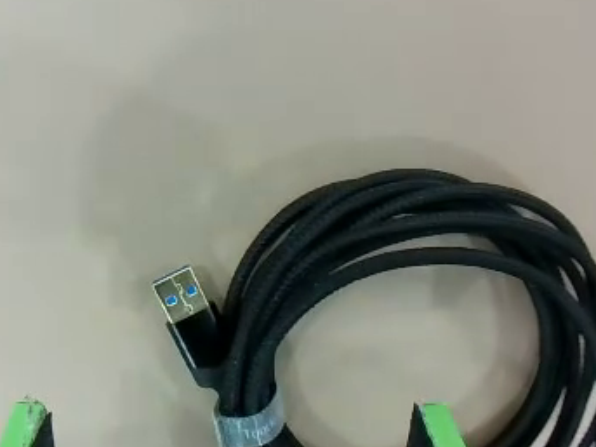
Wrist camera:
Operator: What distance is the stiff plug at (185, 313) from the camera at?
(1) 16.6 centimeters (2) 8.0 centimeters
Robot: 1
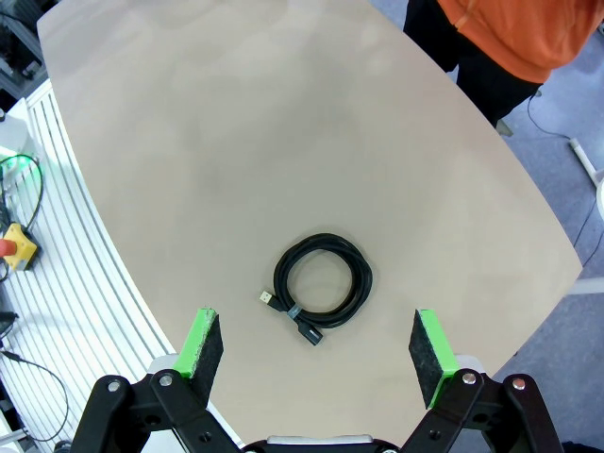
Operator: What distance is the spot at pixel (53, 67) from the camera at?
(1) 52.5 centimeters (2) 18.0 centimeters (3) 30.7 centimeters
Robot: 1
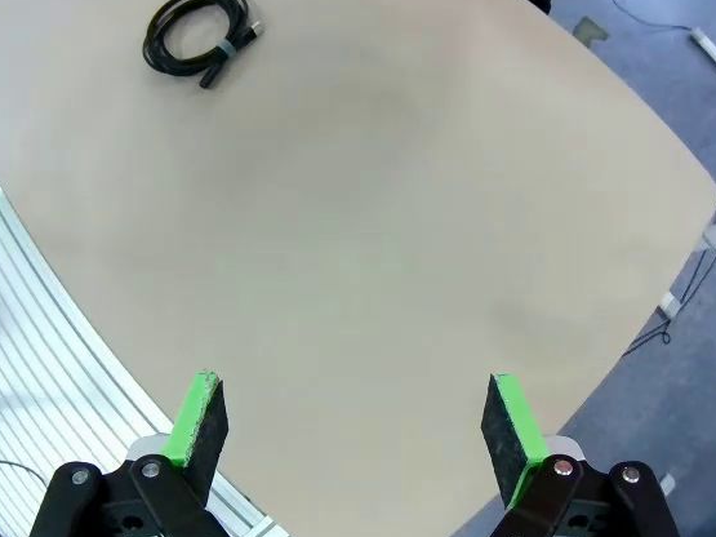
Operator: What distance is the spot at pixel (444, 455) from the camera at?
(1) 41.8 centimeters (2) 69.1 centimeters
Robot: 1
